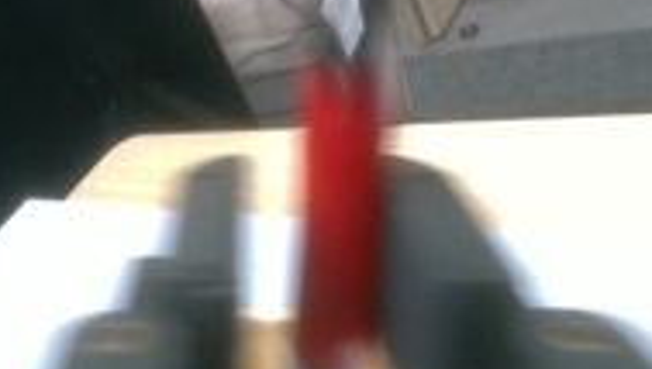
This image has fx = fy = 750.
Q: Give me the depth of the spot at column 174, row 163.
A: 20.3 inches.
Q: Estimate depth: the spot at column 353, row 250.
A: 3.7 inches.
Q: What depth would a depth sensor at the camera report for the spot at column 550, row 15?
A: 69.5 inches.
